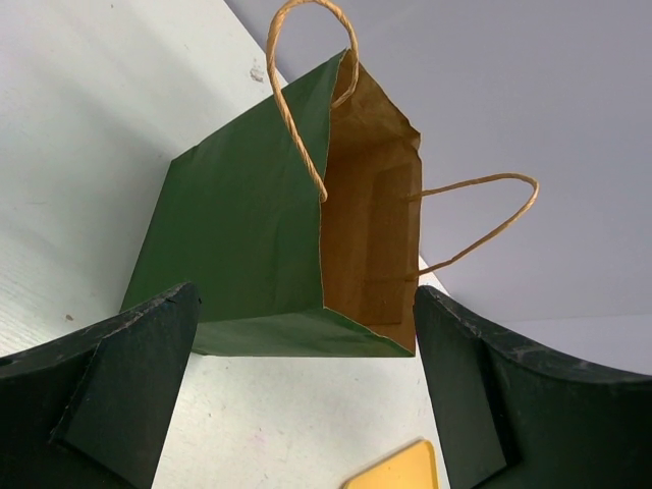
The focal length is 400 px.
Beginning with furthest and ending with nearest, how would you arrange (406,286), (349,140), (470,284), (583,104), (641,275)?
(470,284), (641,275), (583,104), (349,140), (406,286)

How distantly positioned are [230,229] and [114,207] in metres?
0.182

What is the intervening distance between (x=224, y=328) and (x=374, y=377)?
1.574 ft

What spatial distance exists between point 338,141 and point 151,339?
31.0cm

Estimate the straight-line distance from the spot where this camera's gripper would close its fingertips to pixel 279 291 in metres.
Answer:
0.098

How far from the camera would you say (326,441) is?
1.937 feet

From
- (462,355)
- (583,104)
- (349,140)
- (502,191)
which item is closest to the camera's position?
(462,355)

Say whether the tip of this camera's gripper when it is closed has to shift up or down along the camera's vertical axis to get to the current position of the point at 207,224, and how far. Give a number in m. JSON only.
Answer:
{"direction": "up", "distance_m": 0.037}

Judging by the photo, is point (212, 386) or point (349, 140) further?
point (212, 386)

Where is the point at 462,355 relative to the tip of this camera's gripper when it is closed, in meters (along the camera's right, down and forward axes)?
(0.041, 0.010, -0.050)

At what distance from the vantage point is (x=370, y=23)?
0.572 meters

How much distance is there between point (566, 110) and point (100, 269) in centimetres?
65.9

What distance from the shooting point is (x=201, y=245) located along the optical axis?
13.14 inches

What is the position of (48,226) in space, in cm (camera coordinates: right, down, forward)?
(-24.9, -2.0, 36.5)

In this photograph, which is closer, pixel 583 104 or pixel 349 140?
pixel 349 140

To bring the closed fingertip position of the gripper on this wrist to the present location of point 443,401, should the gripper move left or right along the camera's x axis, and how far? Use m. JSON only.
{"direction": "right", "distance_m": 0.041}

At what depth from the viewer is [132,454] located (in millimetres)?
100

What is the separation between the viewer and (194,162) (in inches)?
16.33

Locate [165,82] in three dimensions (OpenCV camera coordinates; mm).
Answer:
(-189, -206, 490)

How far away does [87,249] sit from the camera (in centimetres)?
38.7

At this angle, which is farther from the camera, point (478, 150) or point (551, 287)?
point (551, 287)

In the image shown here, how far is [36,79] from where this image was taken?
37.9 centimetres

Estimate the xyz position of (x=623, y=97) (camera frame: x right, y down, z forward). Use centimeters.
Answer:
(42.8, -21.2, 55.3)

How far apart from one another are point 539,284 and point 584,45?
21.82 inches

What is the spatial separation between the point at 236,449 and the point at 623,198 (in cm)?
73.0

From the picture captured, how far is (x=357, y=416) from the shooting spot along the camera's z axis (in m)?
0.657

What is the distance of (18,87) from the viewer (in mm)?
367
